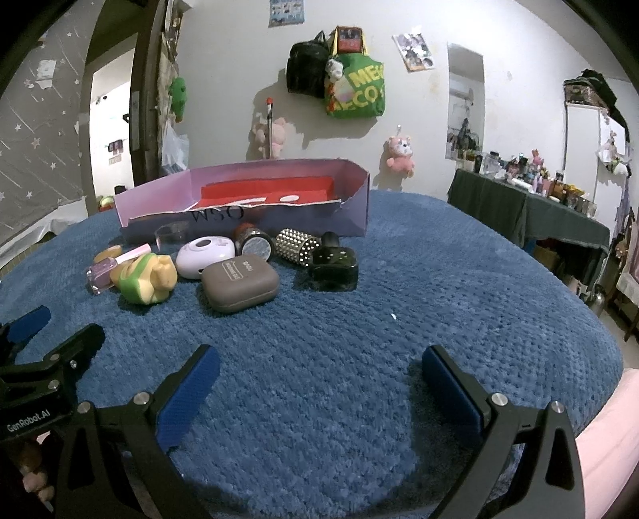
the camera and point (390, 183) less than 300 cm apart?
yes
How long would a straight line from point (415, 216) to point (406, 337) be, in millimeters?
259 mm
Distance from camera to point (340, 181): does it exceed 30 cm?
yes
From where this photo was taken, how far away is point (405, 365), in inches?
4 in
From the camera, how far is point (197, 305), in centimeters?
15 cm
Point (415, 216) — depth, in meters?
0.34 m
